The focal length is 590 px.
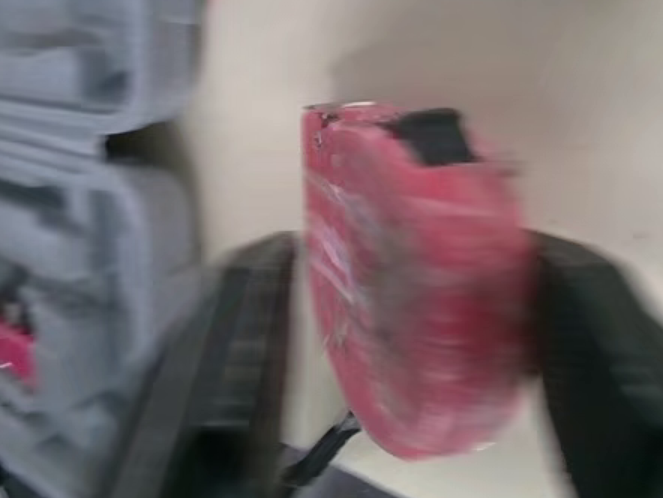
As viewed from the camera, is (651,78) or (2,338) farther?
(2,338)

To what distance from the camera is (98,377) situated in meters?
0.197

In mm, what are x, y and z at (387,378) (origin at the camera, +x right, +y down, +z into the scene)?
(9, 21, 99)

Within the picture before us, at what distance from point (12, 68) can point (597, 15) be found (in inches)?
6.30

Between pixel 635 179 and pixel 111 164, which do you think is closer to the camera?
pixel 635 179

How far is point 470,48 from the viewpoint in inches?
4.31

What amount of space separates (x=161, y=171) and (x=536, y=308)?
4.13 inches

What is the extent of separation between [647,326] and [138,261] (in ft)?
0.400

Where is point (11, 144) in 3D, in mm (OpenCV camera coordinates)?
(-102, -33, 186)

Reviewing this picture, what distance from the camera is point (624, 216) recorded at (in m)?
0.097

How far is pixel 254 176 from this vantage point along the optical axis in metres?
0.152

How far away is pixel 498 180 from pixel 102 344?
14.8 centimetres

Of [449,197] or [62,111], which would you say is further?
[62,111]

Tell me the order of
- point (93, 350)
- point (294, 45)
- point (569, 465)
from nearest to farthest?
point (569, 465)
point (294, 45)
point (93, 350)

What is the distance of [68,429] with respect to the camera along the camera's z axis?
21.3cm

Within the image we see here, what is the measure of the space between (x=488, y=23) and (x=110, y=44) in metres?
0.100

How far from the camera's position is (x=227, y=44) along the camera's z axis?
0.480 ft

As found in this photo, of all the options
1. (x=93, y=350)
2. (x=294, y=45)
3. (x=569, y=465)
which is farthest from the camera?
(x=93, y=350)

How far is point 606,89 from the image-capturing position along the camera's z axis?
97 millimetres

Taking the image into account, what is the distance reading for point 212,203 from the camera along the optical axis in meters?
0.163

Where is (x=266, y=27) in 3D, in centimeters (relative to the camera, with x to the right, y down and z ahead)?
(-1.6, -5.3, 13.8)

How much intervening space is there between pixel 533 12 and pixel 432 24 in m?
0.020

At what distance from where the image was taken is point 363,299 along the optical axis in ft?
0.328
